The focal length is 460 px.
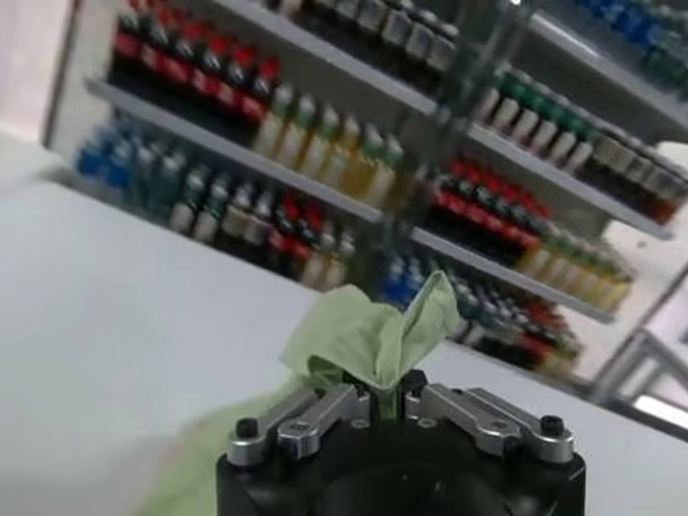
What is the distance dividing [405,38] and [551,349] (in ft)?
3.914

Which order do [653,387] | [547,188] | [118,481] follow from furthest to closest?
[653,387]
[547,188]
[118,481]

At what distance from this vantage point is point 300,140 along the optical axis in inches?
53.53

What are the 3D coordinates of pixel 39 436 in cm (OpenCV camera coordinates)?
(-20.3, 12.0, 31.1)

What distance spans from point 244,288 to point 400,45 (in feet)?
3.310

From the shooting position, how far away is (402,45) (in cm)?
130.5

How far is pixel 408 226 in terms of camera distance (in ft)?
4.504

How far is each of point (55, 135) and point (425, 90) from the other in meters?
1.022

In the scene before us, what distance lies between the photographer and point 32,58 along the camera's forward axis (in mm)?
1846

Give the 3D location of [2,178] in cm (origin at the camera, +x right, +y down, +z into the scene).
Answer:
(-38.8, -9.0, 53.2)

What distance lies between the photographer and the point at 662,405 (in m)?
2.573

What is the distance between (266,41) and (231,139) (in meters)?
0.403

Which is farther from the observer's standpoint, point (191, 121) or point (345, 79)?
point (345, 79)

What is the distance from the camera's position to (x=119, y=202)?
4.517 ft

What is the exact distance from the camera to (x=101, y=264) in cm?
49.0

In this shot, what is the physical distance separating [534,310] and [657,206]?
1.822 ft

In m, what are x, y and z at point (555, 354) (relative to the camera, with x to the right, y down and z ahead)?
(0.795, 0.359, 1.690)

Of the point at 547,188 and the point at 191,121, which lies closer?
the point at 191,121

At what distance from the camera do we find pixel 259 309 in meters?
0.555

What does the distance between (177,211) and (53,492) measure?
119.7 cm

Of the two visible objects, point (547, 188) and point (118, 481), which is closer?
point (118, 481)

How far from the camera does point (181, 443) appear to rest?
14.00 inches

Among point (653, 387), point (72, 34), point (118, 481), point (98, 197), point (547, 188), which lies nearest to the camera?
point (118, 481)
